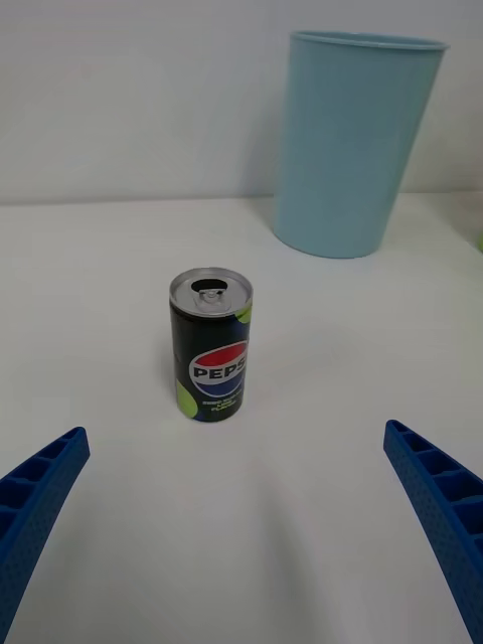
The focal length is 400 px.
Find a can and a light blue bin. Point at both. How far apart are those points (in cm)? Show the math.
Can: at (210, 344), depth ≈ 23.7 cm
Light blue bin: at (355, 142), depth ≈ 40.3 cm
Offset across the image ≈ 24.1 cm
Depth offset = 40.3 - 23.7 = 16.6 cm
Distance = √(offset across the image² + depth offset²) = √(24.1² + 16.6²) = 29.3 cm
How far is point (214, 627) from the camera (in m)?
0.186
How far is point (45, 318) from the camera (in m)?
0.370
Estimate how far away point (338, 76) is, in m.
0.370
